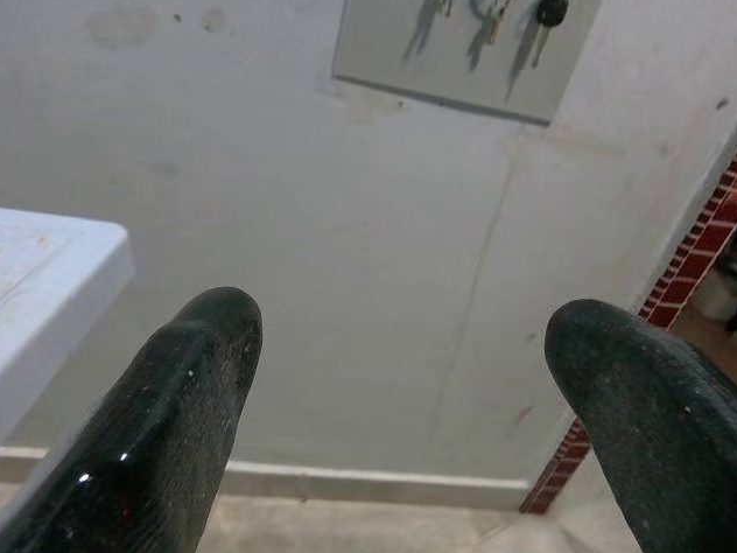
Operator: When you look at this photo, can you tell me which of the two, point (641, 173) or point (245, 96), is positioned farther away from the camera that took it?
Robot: point (641, 173)
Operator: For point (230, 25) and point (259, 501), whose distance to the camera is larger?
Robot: point (259, 501)
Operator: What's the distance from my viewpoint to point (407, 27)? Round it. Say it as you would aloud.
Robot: fifty-six centimetres
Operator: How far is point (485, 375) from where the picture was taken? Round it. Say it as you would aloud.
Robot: eighty-seven centimetres
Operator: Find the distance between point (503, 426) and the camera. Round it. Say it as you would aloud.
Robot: ninety-four centimetres
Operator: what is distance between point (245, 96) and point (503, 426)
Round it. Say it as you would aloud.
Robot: seventy-five centimetres
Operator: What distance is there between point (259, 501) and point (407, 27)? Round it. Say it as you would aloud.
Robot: eighty-nine centimetres
